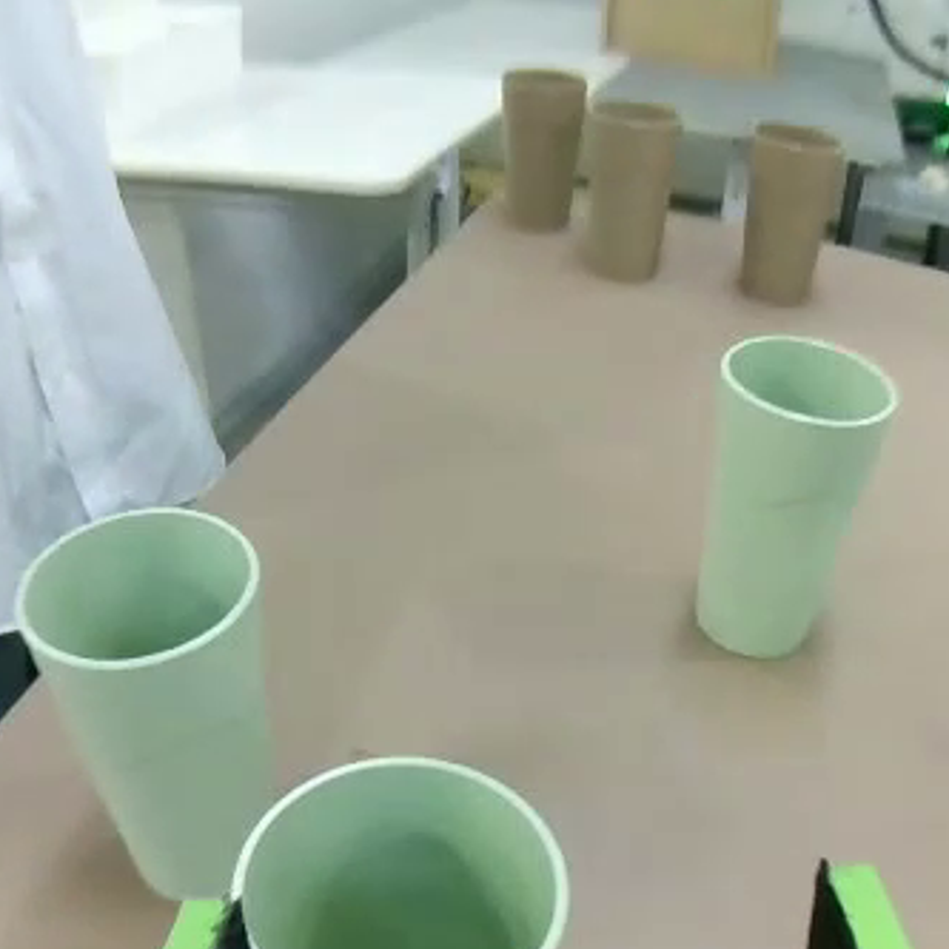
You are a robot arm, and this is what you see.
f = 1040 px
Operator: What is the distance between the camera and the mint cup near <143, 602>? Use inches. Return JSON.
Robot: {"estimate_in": 15.7}
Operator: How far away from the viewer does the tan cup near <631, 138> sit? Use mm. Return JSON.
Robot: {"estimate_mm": 838}
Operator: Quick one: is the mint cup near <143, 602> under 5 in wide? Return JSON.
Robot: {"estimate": true}
